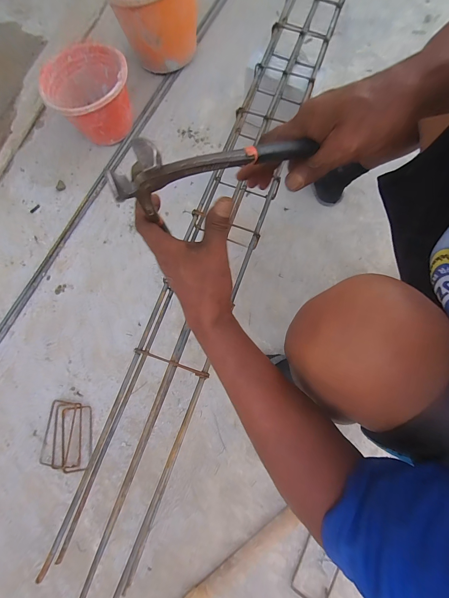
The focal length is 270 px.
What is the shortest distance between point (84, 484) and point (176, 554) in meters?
0.395

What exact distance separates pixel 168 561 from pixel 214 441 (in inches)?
11.88

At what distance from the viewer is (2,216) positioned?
0.853 metres

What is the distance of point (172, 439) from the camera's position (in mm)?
691

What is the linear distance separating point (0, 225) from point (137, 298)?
50.3 centimetres

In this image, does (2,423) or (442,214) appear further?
(2,423)

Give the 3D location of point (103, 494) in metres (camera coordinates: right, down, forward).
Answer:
(-0.298, 0.481, 0.666)

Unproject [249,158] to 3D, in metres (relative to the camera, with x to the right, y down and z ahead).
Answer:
(0.020, -0.112, 0.214)

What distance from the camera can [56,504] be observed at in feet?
2.173

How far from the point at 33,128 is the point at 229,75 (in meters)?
0.730

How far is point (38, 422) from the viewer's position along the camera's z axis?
0.707 m

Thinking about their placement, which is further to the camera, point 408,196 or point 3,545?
point 3,545

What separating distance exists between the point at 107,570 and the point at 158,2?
1532 millimetres

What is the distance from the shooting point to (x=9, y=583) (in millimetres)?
639

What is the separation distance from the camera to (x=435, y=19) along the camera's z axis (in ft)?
3.368

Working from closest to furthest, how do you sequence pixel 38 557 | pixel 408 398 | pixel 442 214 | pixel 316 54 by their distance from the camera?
1. pixel 408 398
2. pixel 442 214
3. pixel 38 557
4. pixel 316 54

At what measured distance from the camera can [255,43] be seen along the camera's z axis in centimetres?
104.9

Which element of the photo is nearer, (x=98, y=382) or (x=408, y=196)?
(x=408, y=196)

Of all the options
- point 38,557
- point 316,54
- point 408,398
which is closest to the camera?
point 408,398

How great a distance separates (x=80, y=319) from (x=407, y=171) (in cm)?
82.9

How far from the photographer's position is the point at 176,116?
942 millimetres

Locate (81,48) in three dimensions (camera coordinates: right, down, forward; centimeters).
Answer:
(-42.5, -74.4, 80.4)

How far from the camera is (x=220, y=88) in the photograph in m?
1.009
